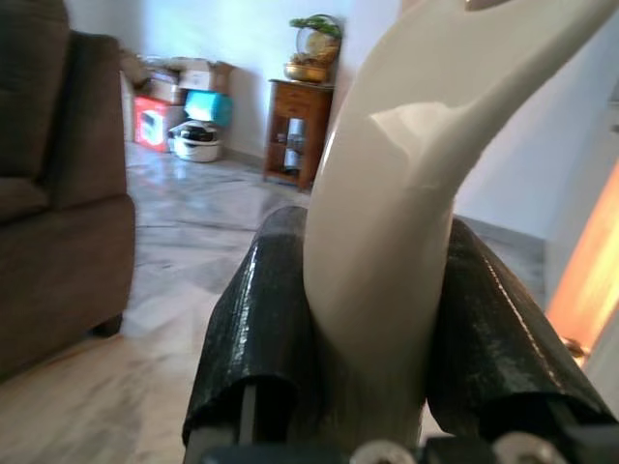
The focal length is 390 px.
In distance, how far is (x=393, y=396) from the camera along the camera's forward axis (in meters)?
0.064

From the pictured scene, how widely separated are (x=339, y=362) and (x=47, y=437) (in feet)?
3.557

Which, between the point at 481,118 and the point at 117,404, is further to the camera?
the point at 117,404

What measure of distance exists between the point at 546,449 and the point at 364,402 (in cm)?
3.0

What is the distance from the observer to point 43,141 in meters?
0.835

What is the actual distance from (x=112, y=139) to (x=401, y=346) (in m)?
1.006

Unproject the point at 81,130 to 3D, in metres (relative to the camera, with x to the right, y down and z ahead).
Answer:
(-0.497, -0.209, 0.866)

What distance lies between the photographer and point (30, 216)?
0.821m

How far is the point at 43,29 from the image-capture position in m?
0.795

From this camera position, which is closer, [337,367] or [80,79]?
[337,367]

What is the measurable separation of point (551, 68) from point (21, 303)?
1.028 m

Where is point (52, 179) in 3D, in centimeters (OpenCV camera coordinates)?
(-55.3, -10.1, 85.3)

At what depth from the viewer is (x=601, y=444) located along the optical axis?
6.3 cm

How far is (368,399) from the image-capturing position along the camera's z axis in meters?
0.063

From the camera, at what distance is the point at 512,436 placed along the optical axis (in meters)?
0.065

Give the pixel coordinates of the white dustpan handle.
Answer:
(397, 222)

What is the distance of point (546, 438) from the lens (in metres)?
0.068
